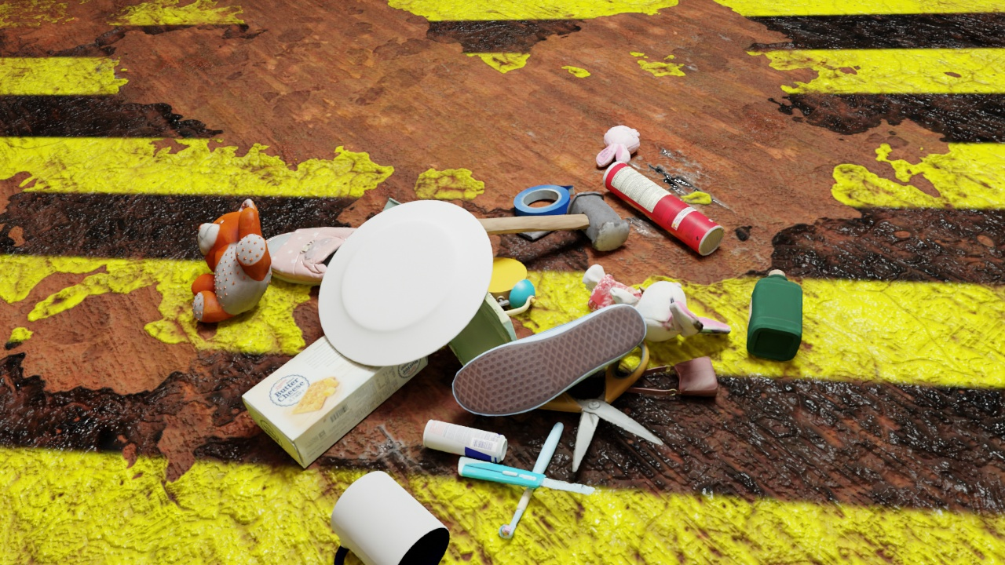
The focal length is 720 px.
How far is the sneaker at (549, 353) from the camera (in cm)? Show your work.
Opposite edges: (454, 398), (645, 329)
True span across the line of sight ≈ 24.8 cm
Span in the image = sqrt((645 - 454)^2 + (398 - 329)^2) = 203 px
Distance = focal length * true span / span in the image = 720 * 24.8 / 203 = 88.0 cm
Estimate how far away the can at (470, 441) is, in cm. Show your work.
Opposite edges: (423, 432), (506, 450)
True span across the line of sight ≈ 9.9 cm
Span in the image = sqrt((506 - 423)^2 + (450 - 432)^2) = 85 px
Distance = focal length * true span / span in the image = 720 * 9.9 / 85 = 83.9 cm
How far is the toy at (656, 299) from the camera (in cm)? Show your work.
Opposite edges: (590, 295), (730, 328)
True span across the line of sight ≈ 18.6 cm
Span in the image = sqrt((730 - 590)^2 + (328 - 295)^2) = 144 px
Distance = focal length * true span / span in the image = 720 * 18.6 / 144 = 93.0 cm
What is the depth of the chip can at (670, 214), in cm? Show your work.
Opposite edges: (606, 168), (719, 245)
True span across the line of sight ≈ 21.1 cm
Span in the image = sqrt((719 - 606)^2 + (245 - 168)^2) = 137 px
Distance = focal length * true span / span in the image = 720 * 21.1 / 137 = 110.9 cm
